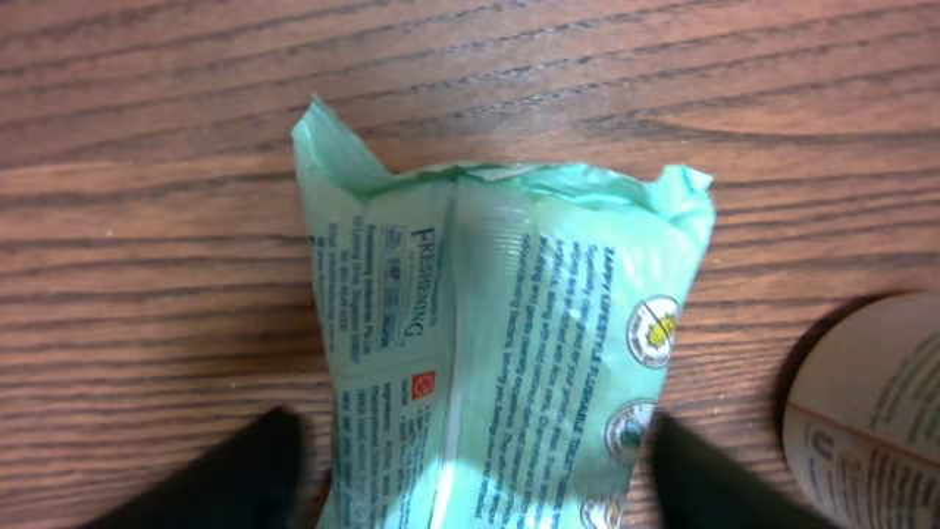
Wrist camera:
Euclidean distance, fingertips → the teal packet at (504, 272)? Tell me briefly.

The gap between the jaw tips and the teal packet at (504, 272) is about 3.5 cm.

